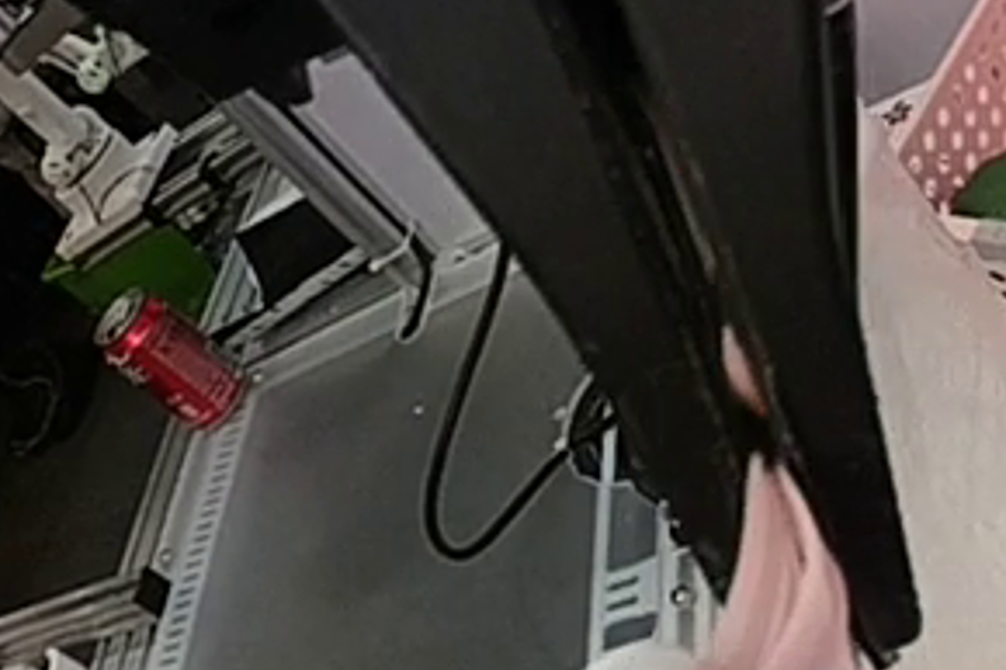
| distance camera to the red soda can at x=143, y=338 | 815mm |
